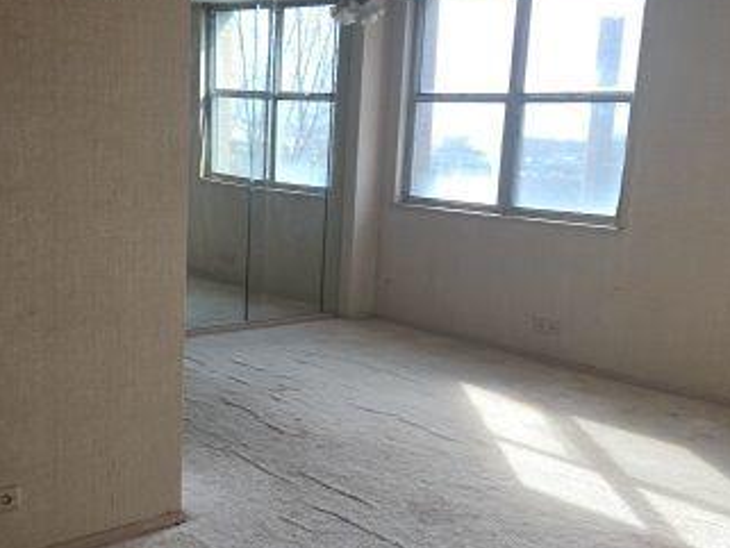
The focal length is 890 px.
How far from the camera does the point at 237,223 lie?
21.7ft

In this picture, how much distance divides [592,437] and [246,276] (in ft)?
10.6

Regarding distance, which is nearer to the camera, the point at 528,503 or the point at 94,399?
the point at 94,399

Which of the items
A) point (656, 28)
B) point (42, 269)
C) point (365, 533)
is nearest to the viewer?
point (42, 269)

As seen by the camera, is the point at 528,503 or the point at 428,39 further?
the point at 428,39

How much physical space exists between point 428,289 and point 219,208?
1.70 metres

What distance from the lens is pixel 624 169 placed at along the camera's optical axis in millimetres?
5222

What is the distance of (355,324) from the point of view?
20.9 ft

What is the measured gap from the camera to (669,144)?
16.3 feet

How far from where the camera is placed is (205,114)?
6404 mm

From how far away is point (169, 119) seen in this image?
277 centimetres

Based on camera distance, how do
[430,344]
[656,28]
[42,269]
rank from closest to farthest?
[42,269] < [656,28] < [430,344]

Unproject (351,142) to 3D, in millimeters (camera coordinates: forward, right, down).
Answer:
(6358, -106, -937)

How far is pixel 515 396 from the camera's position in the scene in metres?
4.79

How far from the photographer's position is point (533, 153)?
572 centimetres

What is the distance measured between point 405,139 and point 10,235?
4233 mm

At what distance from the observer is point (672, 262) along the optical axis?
5.00 metres

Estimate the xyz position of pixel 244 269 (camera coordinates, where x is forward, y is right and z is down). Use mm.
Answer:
(6705, -922, -33)

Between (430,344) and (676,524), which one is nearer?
(676,524)

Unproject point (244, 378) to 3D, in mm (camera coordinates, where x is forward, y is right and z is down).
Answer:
(4802, -662, 572)

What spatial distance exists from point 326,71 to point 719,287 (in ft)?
10.1

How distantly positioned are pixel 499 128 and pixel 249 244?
202 centimetres

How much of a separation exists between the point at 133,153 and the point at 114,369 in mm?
679
